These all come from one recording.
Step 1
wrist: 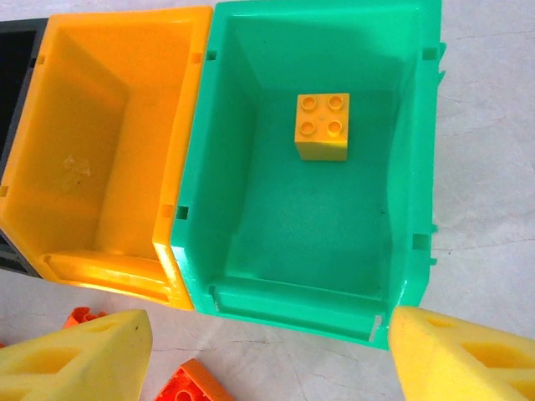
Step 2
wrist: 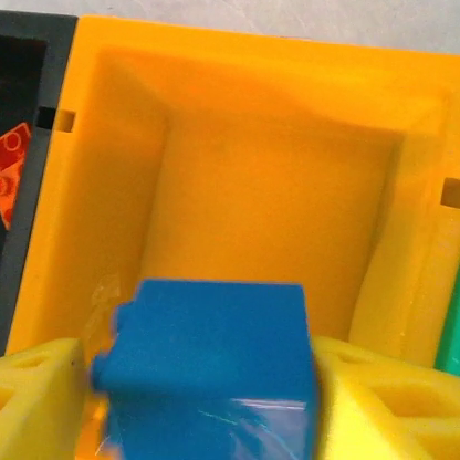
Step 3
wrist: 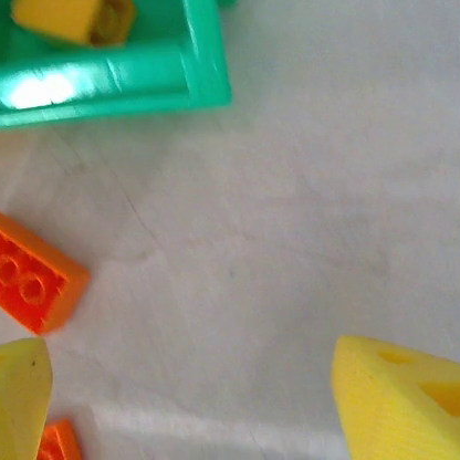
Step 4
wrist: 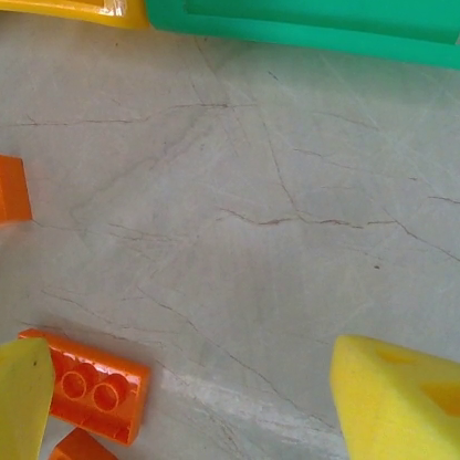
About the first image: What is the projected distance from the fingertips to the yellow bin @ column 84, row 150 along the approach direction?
Close to 168 mm.

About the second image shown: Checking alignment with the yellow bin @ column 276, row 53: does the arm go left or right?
Looks like right.

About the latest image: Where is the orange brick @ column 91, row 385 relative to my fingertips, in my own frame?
About 42 mm left, 86 mm down and 66 mm forward.

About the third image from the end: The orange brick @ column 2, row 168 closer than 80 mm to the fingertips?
nope

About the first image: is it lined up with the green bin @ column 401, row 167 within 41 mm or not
nope

